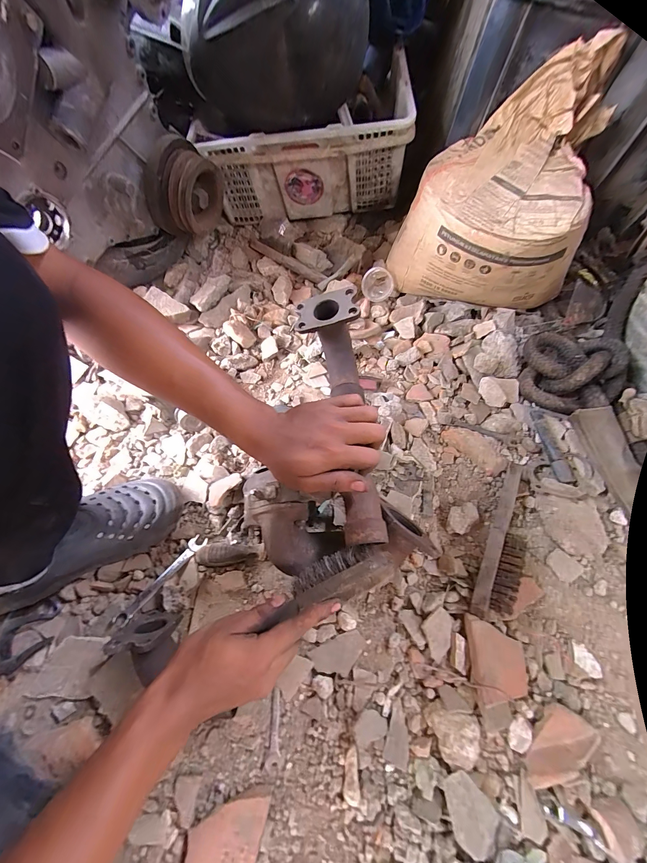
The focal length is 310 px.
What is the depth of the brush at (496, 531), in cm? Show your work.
Opposite edges: (519, 465), (483, 619)
Physical size across the view: about 22.9 cm
Size in pixels = sqrt((519 - 483)^2 + (619 - 465)^2) = 158 px
Depth = focal length * physical size / size in pixels = 310 * 22.9 / 158 = 44.9 cm
